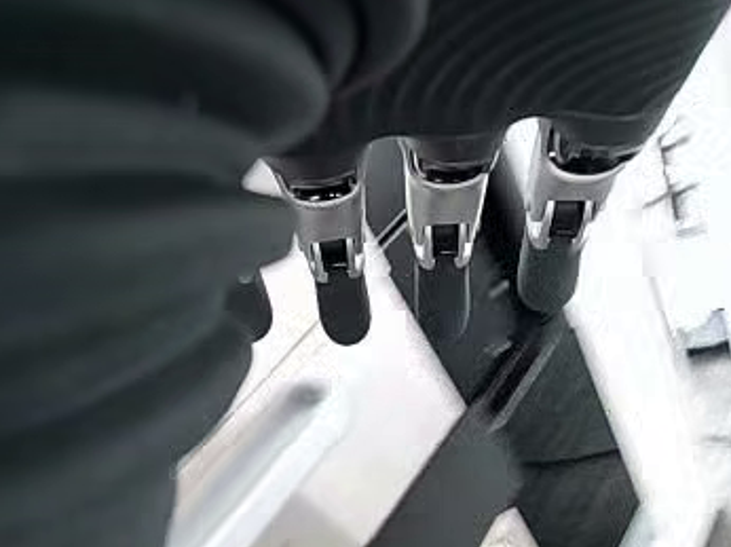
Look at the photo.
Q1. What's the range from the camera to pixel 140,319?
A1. 6.2 cm.

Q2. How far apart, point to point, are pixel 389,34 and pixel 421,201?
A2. 8.3 cm.

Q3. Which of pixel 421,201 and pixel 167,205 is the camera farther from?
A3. Pixel 421,201.

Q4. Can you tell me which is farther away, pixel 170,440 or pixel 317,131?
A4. Pixel 317,131.

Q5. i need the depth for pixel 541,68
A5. 8.6 cm.

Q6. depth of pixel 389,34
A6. 7.4 cm.

